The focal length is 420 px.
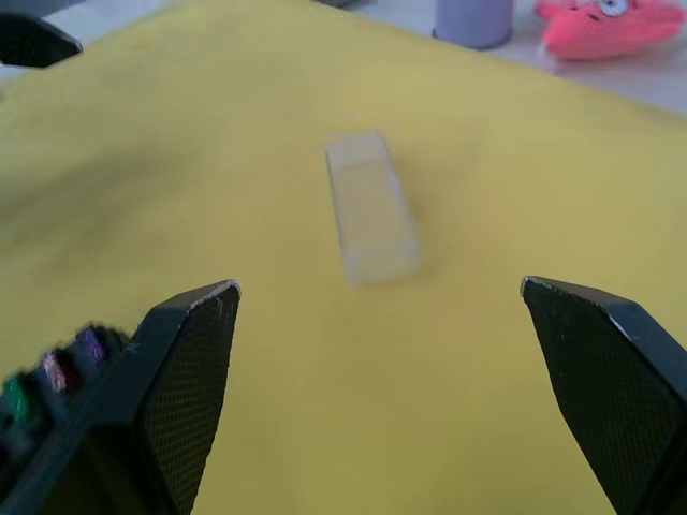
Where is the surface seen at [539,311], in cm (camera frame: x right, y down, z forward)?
(4.4, 1.3, 9.7)

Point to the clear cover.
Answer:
(371, 206)

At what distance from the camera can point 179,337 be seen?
0.219 ft

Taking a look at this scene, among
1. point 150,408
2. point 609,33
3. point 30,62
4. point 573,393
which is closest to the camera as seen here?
point 150,408

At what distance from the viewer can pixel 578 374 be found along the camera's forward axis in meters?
0.08

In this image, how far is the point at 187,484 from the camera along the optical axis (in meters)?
0.07

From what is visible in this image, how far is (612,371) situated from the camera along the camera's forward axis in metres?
0.07

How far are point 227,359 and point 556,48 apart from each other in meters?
0.39

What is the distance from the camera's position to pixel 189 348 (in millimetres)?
70

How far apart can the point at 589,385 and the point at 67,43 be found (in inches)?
11.88

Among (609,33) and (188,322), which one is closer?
(188,322)

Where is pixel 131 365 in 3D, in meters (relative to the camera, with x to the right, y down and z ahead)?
(-0.031, 0.016, 0.061)

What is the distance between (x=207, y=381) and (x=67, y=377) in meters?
0.12

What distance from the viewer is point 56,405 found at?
0.518 feet

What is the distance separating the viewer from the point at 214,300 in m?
0.09

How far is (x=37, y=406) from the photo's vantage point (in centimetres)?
15.9

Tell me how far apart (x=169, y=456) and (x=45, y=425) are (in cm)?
13.1

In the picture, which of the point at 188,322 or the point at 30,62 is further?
the point at 30,62
